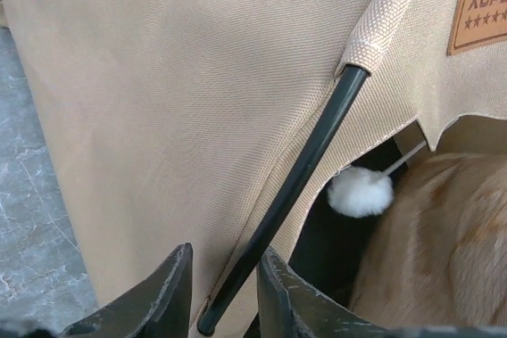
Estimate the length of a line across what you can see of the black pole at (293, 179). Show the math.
Actual size ≈ 10.8 cm
Endpoints: (203, 335), (359, 67)
Apparent size = √((359 − 203)² + (335 − 67)²) = 310 px
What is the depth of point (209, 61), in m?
0.150
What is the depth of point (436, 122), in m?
0.176
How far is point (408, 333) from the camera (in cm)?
3.4
